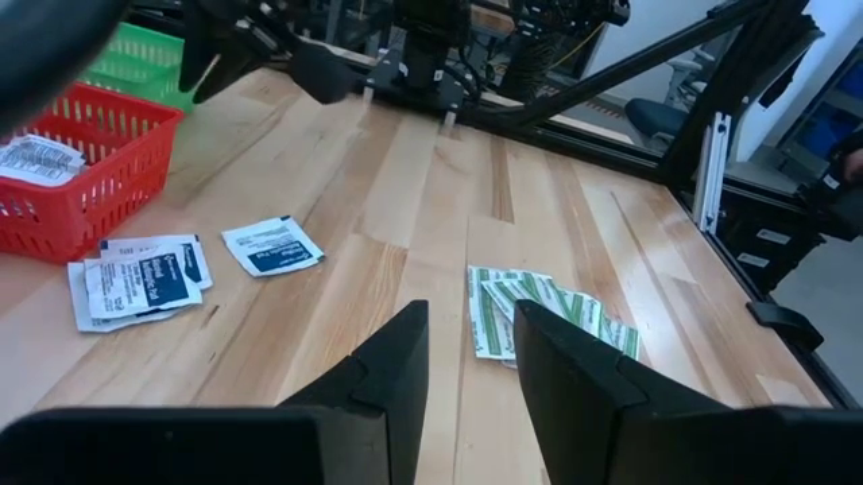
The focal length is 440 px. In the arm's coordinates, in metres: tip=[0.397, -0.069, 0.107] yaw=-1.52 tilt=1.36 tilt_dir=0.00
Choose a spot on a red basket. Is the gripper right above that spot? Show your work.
Red basket: pixel (115, 127)
Where the gripper would land: below the picture
Error right in the picture ~ -0.215 m
Error up in the picture ~ 0.200 m
Picture right, in the arm's axes = (cos(yaw), sin(yaw)) = (cos(-1.52), sin(-1.52)) = (0.051, -0.999)
Picture up, in the arm's axes = (-sin(yaw), cos(yaw)) = (0.999, 0.051)
Move = error right * picture right + error up * picture up = -0.215 * (0.051, -0.999) + 0.200 * (0.999, 0.051) = (0.189, 0.225) m
Goal = tip + move = (0.397, -0.069) + (0.189, 0.225) = (0.586, 0.156) m
Distance to move = sqrt(0.189**2 + 0.225**2) = 0.294 m
Lined up (within 0.02 m)? 0.294 >= 0.02, so no
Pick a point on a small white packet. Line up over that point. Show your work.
Small white packet: pixel (271, 247)
Where the gripper would land: below the picture
Error right in the picture ~ -0.097 m
Error up in the picture ~ 0.155 m
Picture right, in the arm's axes = (cos(yaw), sin(yaw)) = (cos(-1.52), sin(-1.52)) = (0.051, -0.999)
Picture up, in the arm's axes = (-sin(yaw), cos(yaw)) = (0.999, 0.051)
Move = error right * picture right + error up * picture up = -0.097 * (0.051, -0.999) + 0.155 * (0.999, 0.051) = (0.150, 0.105) m
Goal = tip + move = (0.397, -0.069) + (0.150, 0.105) = (0.547, 0.036) m
Distance to move = sqrt(0.150**2 + 0.105**2) = 0.183 m
Lined up already (within 0.02 m)? 0.183 >= 0.02, so no
